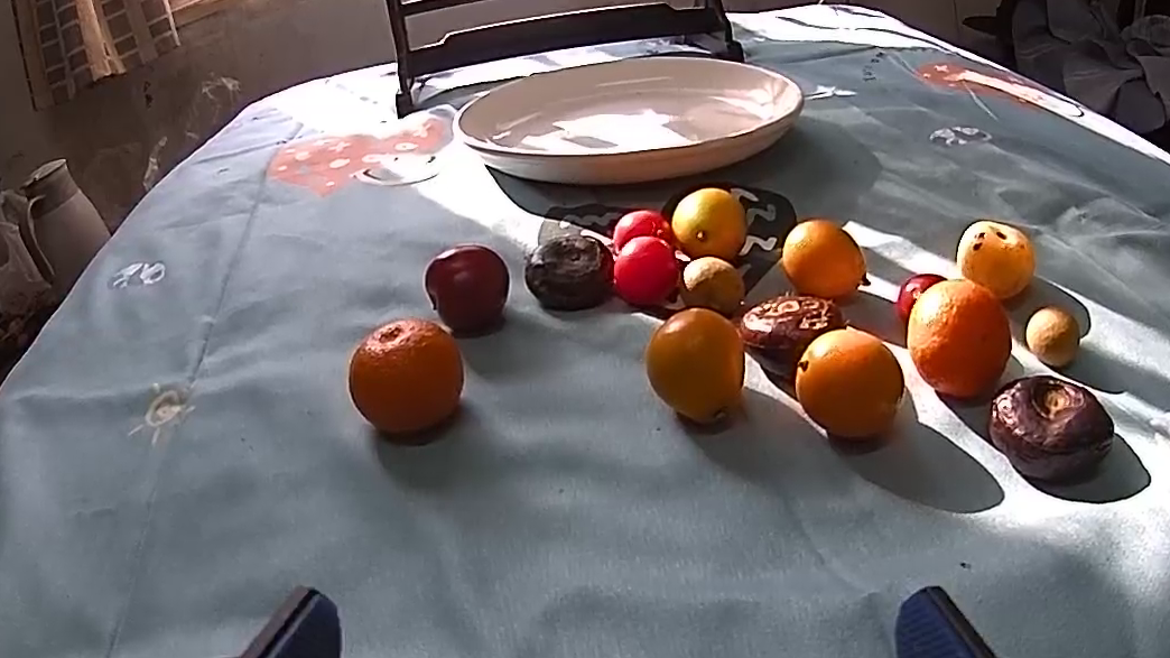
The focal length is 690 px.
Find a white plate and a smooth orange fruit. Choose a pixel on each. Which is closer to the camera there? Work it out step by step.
White plate: pixel (624, 121), depth ≈ 51.2 cm
Smooth orange fruit: pixel (848, 379), depth ≈ 22.5 cm
Compare the depths: 22.5 < 51.2
Closer: smooth orange fruit
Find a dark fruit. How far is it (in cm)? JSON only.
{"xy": [1054, 429], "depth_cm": 20.3}
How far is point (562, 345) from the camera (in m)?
0.300
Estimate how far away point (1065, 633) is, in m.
0.152
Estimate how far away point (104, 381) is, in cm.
31.2
